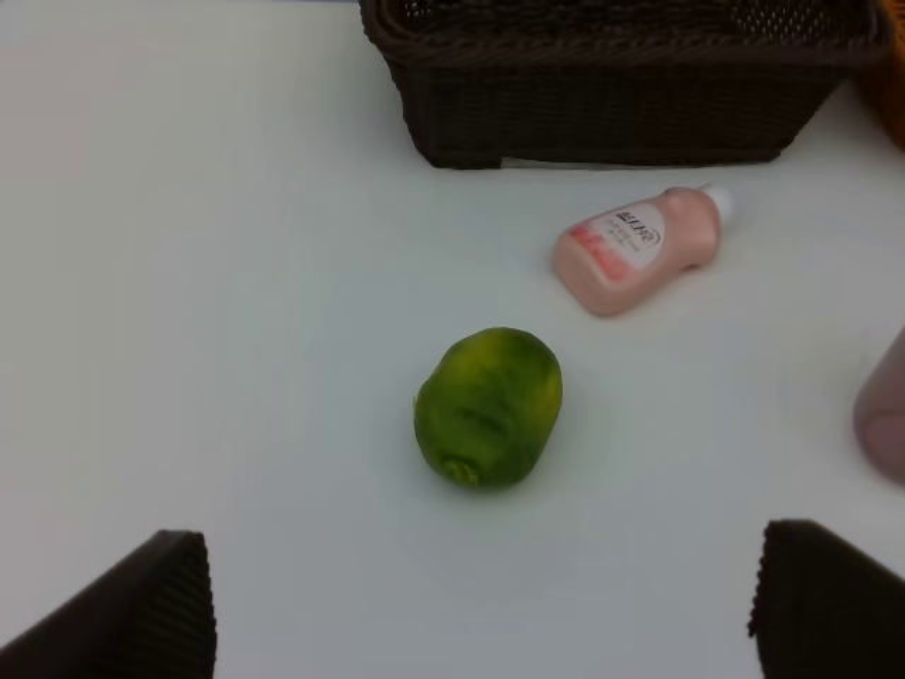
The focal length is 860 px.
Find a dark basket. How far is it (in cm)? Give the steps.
Location: (622, 78)
Edges: (396, 84), (837, 84)
Apparent size = 837 - 396 = 441 px
Physical size: about 23.3 cm
Distance = focal length * physical size / apparent size = 860 * 23.3 / 441 = 45.4 cm
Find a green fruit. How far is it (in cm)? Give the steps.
Location: (488, 408)
Edges: (455, 481), (519, 330)
Apparent size = sqrt((519 - 455)^2 + (481 - 330)^2) = 164 px
Physical size: about 7.4 cm
Distance = focal length * physical size / apparent size = 860 * 7.4 / 164 = 38.8 cm
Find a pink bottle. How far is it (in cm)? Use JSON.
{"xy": [639, 251], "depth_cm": 43.5}
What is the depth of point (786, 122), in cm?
48.2
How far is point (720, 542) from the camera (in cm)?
37.7
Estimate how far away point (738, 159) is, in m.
0.513
